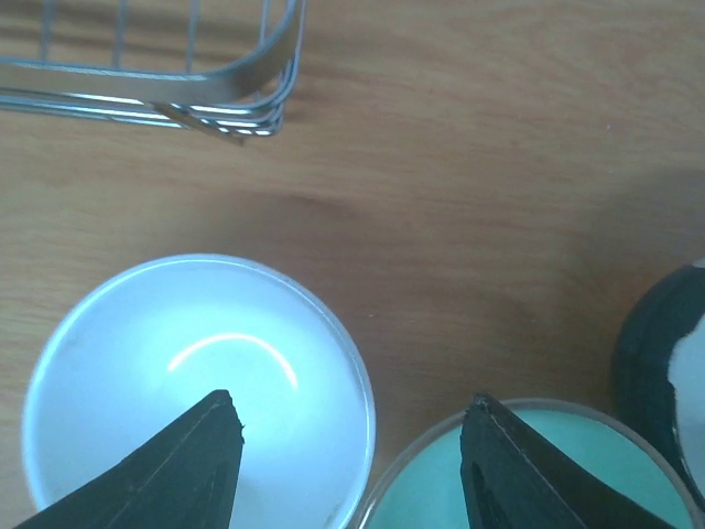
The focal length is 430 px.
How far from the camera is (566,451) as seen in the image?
0.502ft

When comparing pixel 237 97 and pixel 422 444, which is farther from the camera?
pixel 422 444

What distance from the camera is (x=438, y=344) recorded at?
0.663 feet

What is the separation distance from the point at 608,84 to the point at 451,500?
8.02 inches

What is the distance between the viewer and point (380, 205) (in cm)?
20.4

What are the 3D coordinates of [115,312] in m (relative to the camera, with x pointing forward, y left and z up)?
(0.160, 0.087, -0.019)

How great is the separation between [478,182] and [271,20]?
126mm

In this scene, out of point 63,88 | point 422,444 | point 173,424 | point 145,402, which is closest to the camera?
point 173,424

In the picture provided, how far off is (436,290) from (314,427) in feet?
0.268

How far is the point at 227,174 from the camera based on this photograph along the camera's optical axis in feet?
0.663

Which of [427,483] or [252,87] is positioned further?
[427,483]

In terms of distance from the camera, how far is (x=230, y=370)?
0.194 metres

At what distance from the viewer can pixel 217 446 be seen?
0.261 ft

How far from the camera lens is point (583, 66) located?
0.209m

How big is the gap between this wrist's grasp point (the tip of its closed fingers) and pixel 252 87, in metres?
0.077

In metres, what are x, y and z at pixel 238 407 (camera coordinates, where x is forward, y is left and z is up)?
(0.194, 0.050, -0.065)

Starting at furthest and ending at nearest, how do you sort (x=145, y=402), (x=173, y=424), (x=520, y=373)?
1. (x=520, y=373)
2. (x=145, y=402)
3. (x=173, y=424)

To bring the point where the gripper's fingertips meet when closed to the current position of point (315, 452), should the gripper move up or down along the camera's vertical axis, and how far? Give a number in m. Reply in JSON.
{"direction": "down", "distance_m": 0.045}

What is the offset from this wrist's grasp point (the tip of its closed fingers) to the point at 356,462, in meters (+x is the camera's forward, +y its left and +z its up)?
(0.064, -0.002, -0.040)

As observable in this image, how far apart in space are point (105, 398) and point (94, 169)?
0.344 ft

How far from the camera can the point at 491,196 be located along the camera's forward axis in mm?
206

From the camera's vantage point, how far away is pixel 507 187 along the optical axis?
0.206 meters

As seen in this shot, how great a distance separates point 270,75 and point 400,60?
0.128 metres

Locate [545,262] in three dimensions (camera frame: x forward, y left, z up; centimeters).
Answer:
(20.5, -9.3, -0.1)

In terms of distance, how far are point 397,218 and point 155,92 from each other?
0.419 feet

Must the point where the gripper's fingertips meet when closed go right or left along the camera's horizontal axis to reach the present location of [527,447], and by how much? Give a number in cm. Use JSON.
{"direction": "right", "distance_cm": 2.7}
